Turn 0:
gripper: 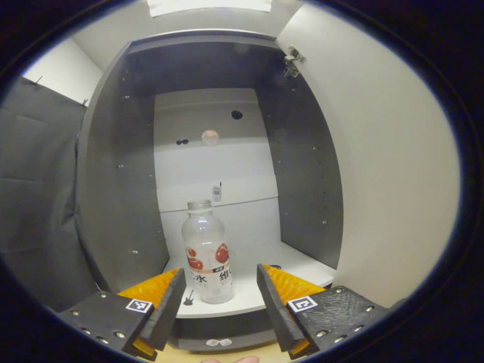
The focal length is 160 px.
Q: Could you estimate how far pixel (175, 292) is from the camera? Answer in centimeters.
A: 8.9 cm
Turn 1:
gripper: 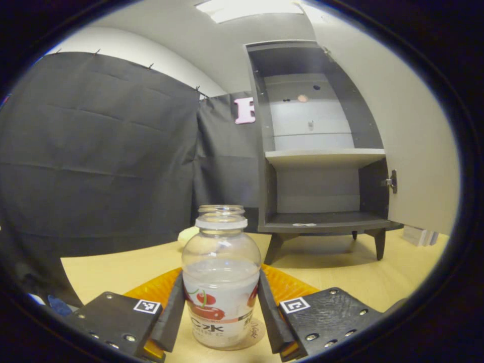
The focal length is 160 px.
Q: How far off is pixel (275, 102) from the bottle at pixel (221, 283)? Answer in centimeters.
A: 93.0 cm
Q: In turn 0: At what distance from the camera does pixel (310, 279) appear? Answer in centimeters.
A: 27.9 cm
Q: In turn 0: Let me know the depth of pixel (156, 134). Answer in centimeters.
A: 46.4 cm
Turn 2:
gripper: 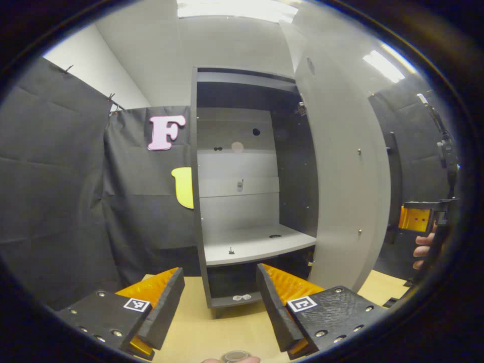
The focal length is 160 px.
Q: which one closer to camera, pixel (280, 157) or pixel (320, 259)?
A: Pixel (320, 259)
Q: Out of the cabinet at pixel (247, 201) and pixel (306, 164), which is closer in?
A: Pixel (306, 164)
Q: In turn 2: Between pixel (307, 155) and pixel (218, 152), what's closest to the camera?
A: Pixel (307, 155)
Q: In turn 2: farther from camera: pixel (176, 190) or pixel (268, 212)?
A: Pixel (176, 190)
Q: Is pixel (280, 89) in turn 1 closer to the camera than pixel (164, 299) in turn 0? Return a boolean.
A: False
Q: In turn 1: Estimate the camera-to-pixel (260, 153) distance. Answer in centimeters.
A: 45.3 cm
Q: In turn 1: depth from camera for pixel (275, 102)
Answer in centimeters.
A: 78.9 cm
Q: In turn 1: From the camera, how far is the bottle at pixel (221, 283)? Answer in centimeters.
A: 8.2 cm
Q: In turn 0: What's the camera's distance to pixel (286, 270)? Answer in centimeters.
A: 35.5 cm
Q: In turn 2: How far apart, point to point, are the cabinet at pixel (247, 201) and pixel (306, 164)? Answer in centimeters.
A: 35.4 cm
